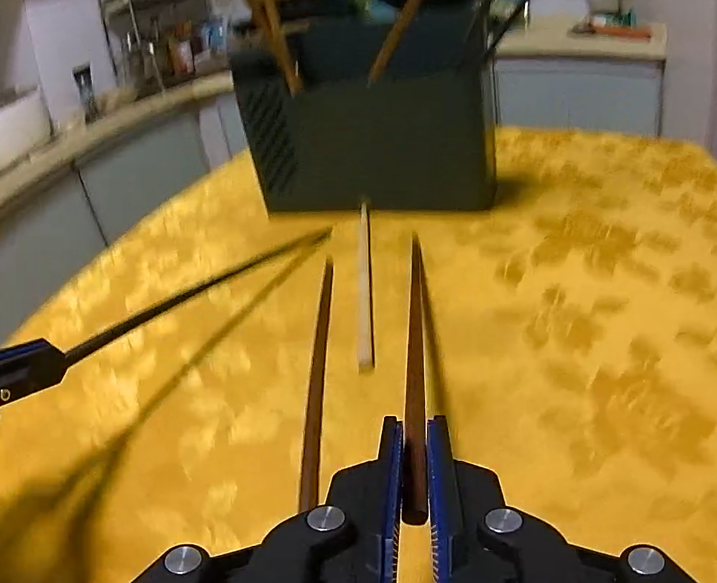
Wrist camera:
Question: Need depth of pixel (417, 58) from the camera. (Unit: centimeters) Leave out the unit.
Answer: 33.2

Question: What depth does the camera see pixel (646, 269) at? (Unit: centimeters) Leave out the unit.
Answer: 25.4

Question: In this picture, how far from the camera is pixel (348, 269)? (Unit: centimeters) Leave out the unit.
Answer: 31.7

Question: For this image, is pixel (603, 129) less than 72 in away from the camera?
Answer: Yes

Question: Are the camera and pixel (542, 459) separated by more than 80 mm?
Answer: Yes

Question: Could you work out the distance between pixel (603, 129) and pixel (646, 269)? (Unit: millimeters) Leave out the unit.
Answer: 804

